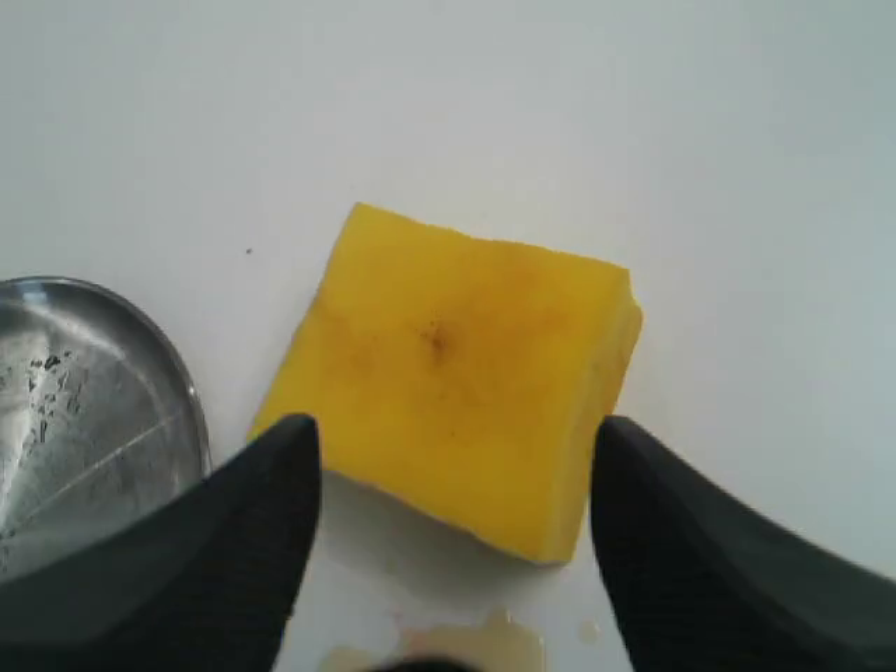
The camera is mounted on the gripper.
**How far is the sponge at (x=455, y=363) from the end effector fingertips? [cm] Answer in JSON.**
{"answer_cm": 12.5}

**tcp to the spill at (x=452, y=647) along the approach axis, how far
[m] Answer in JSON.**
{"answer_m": 0.108}

